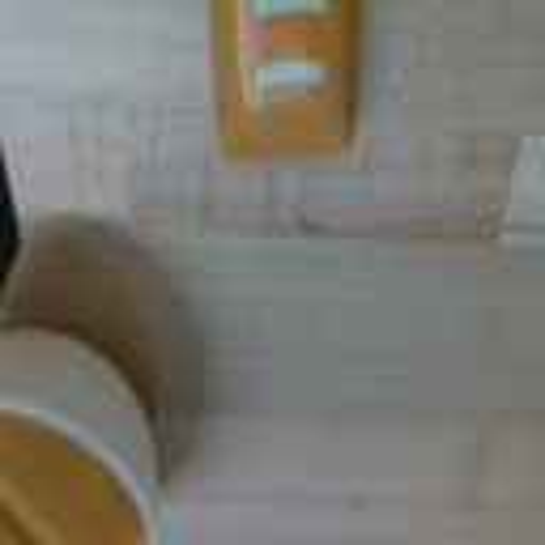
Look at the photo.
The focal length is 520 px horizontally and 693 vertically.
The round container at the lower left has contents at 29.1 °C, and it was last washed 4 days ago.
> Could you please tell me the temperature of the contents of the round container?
The contents of the round container are at 29.1 °C.
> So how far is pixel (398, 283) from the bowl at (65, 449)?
13.6 cm.
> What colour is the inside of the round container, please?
Yellow-orange
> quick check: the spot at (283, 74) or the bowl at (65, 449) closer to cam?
The spot at (283, 74).
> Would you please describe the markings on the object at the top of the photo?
It has pale, whitish bands across its orange surface.
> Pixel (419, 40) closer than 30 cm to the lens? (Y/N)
Y.
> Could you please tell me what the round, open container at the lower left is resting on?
It is resting on a pale, wood-look surface.
